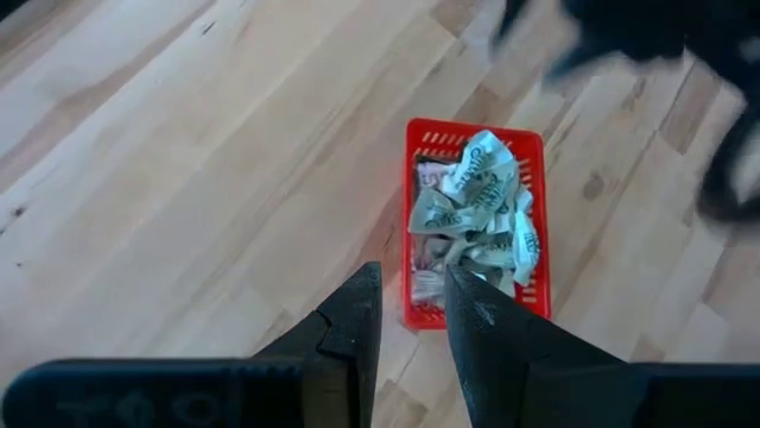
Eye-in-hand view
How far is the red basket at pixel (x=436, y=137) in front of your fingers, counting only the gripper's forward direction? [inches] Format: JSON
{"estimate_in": 8.4}
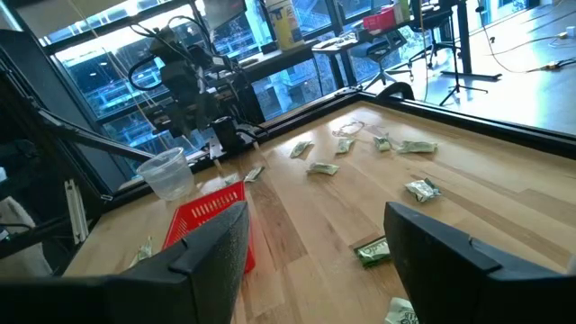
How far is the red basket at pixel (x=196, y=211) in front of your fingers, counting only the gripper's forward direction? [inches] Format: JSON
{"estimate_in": 11.8}
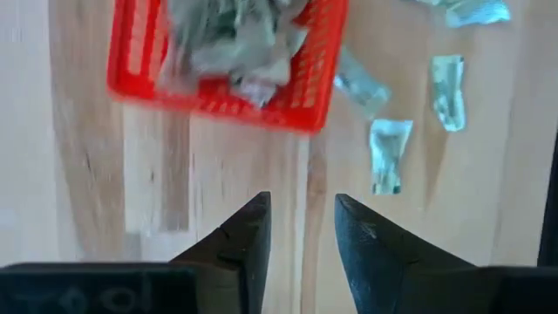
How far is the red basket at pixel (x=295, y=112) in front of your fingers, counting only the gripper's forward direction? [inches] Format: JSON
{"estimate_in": 3.2}
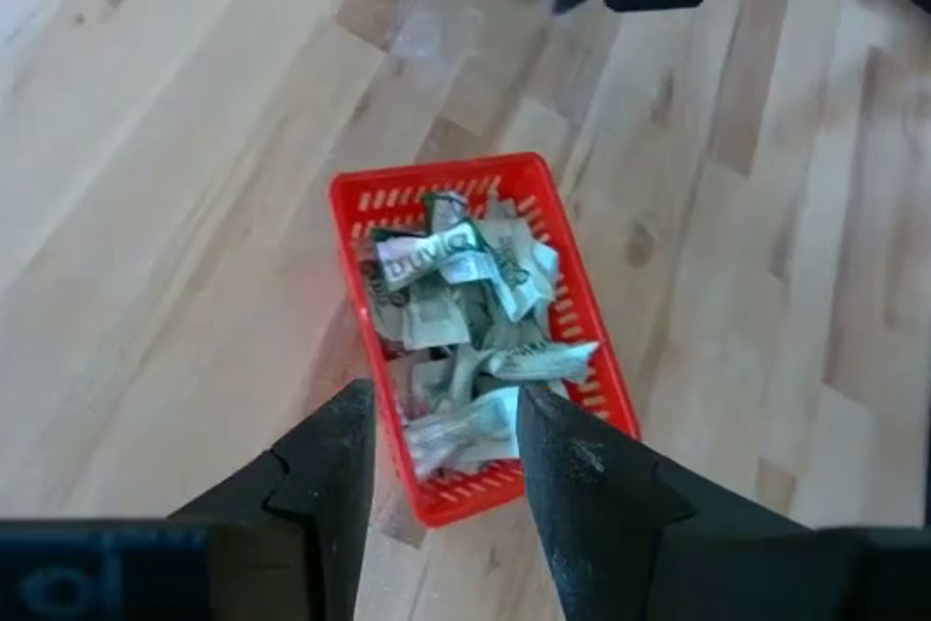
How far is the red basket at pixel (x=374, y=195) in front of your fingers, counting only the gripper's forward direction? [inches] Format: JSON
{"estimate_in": 6.6}
